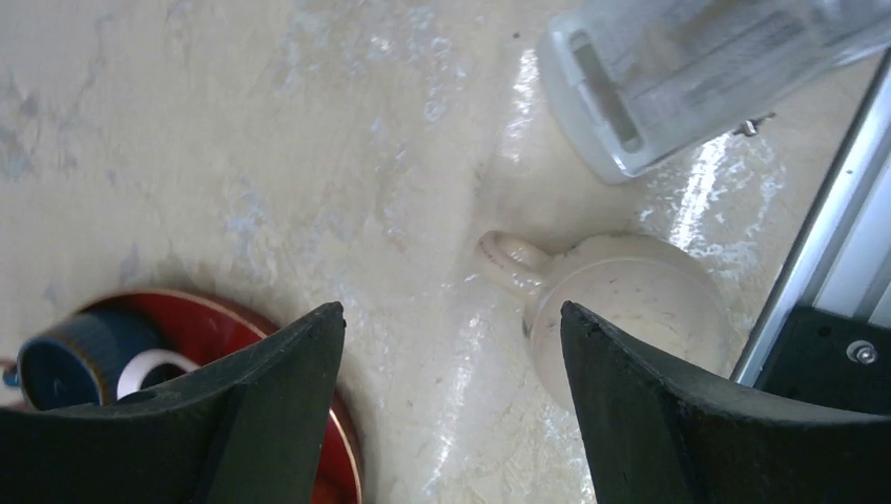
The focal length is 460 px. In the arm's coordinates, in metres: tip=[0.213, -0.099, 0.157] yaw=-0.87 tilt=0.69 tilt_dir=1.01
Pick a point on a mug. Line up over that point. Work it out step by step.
Mug: at (623, 273)
Spot straight below the gripper: (496, 276)
Gap right in the image ≈ 0.062 m
Gap up in the image ≈ 0.009 m
Image right, in the arm's axes = (cos(yaw), sin(yaw)) = (cos(-0.87), sin(-0.87)) = (0.645, -0.764)
Image up, in the arm's axes = (-sin(yaw), cos(yaw)) = (0.764, 0.645)
Move = gap right × image right + gap up × image up = 0.062 × (0.645, -0.764) + 0.009 × (0.764, 0.645) = (0.047, -0.042) m
New position = tip + move = (0.213, -0.099) + (0.047, -0.042) = (0.260, -0.141) m
Length of the move = √(0.047² + (-0.042)²) = 0.063 m
Lined up before the move (within 0.02 m)? 0.063 ≥ 0.02, so no
